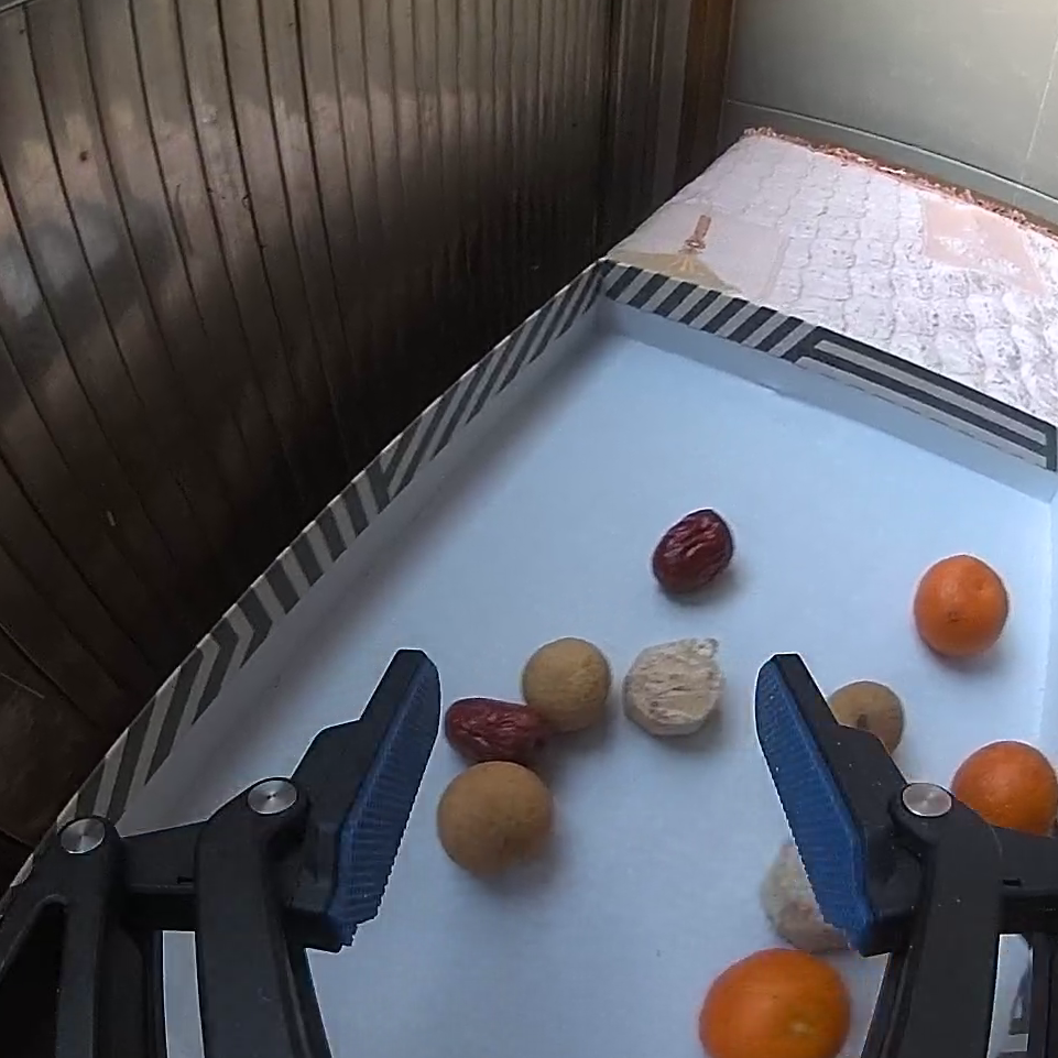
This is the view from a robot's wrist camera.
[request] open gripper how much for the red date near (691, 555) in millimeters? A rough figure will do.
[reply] 27 mm.
